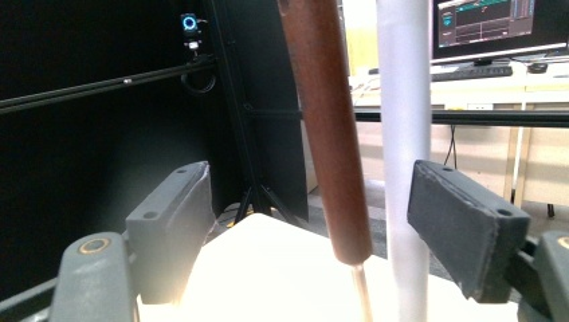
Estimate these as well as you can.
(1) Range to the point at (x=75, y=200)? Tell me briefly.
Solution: The camera is separated from the point at (x=75, y=200) by 109 centimetres.
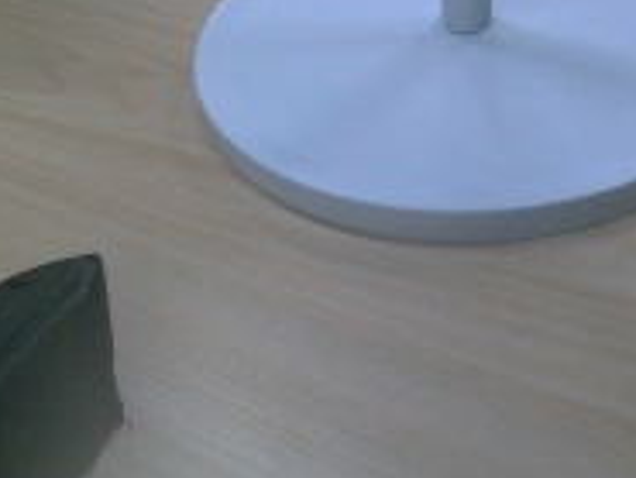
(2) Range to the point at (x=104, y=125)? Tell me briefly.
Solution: The camera is separated from the point at (x=104, y=125) by 29 centimetres.
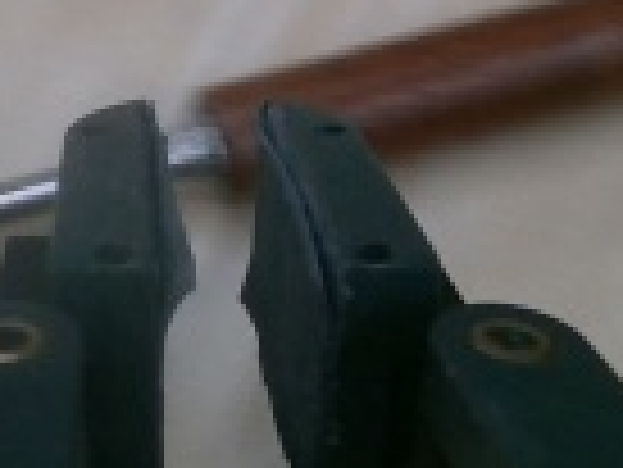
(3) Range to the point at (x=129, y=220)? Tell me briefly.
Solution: The camera is separated from the point at (x=129, y=220) by 8 centimetres.
